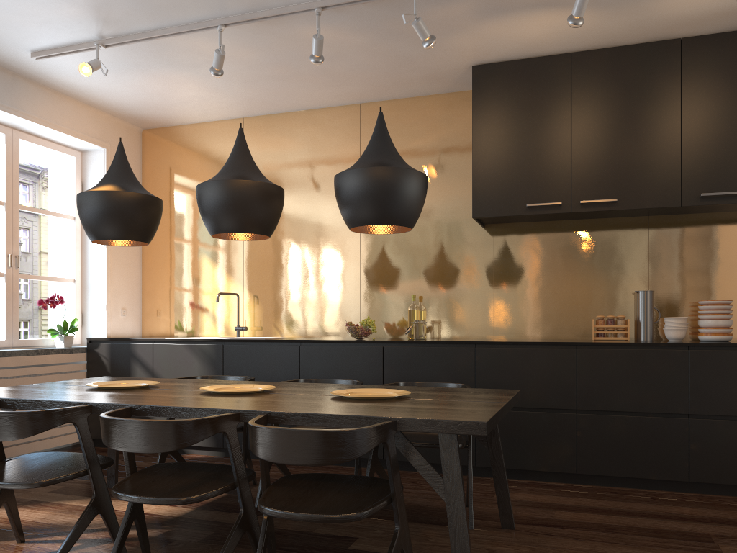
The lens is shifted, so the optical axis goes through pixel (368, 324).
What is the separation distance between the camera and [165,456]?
381cm

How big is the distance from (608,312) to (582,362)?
792mm

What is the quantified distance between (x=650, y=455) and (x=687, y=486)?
0.27m

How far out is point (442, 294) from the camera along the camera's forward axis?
4.93 metres

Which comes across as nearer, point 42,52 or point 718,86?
point 718,86

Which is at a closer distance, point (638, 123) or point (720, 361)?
point (720, 361)

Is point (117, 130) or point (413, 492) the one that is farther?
point (117, 130)

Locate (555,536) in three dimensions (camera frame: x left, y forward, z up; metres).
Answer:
(-0.88, 2.99, -1.00)

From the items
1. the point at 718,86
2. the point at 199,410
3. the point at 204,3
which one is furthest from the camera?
the point at 718,86

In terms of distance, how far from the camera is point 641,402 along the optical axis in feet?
12.5

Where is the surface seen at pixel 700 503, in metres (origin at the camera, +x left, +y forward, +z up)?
(-1.85, 3.54, -1.00)

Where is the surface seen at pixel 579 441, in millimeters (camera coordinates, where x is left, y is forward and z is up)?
(-1303, 3939, -722)

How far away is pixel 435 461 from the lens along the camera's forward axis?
13.9ft

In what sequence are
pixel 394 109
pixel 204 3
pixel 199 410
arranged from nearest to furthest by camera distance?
pixel 199 410 < pixel 204 3 < pixel 394 109

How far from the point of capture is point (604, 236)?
14.9 ft

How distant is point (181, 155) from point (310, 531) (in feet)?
12.9

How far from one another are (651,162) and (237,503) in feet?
10.7

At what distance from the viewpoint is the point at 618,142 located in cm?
408

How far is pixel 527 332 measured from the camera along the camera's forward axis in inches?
186

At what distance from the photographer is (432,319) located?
16.3ft

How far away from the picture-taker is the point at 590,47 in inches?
162

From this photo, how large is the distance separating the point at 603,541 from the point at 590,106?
8.93 ft

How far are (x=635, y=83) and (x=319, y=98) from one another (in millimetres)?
2330
